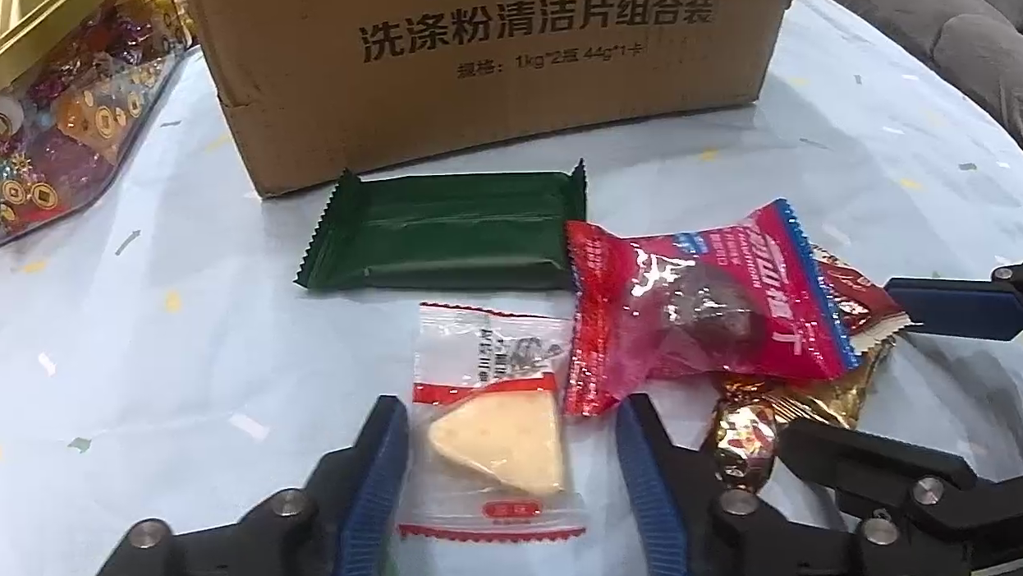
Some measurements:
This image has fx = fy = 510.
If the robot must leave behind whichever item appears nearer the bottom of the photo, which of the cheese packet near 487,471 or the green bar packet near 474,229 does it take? the green bar packet
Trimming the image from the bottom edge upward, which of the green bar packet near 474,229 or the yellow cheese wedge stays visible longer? the green bar packet
